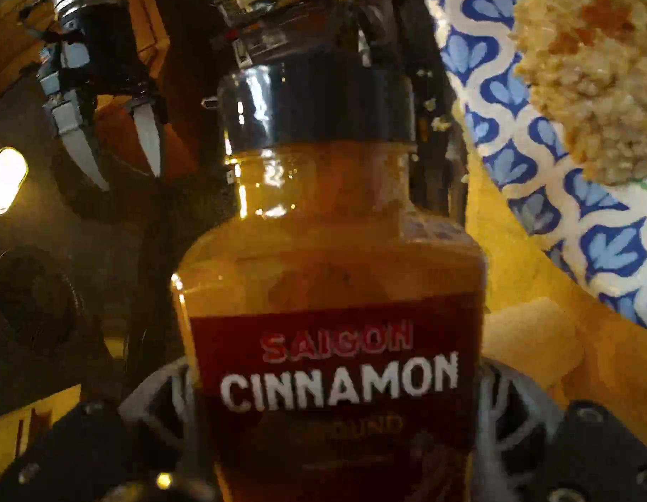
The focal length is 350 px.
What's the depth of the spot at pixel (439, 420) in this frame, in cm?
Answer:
Close to 7.8 centimeters.
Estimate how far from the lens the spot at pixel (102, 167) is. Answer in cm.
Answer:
Its depth is about 27.5 centimeters.
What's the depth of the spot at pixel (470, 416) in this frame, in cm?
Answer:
That's 8.1 centimeters.
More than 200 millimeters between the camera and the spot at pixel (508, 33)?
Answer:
no
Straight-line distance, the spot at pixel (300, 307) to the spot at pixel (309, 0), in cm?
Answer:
34.0 centimeters or so.
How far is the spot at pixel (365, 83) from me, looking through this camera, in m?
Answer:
It's 0.078 meters away.
